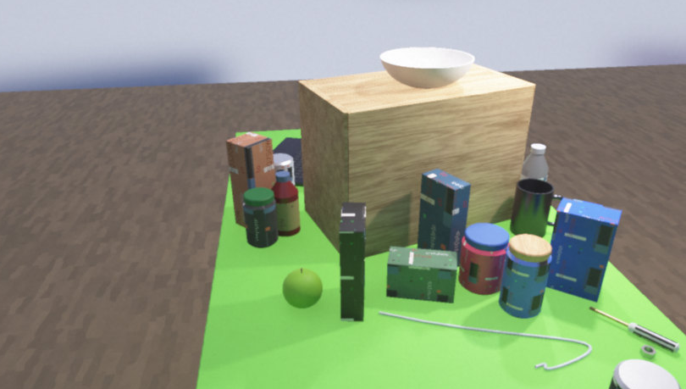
> Camera distance of the jar seen at (525, 275)?
A: 840 mm
B: 1228 mm
A
> is the bowl seen at (427, 60) closer than 2000 mm to the camera
A: No
B: Yes
B
> depth of the spot at pixel (394, 243)
A: 1072 mm
B: 624 mm
C: 1843 mm
A
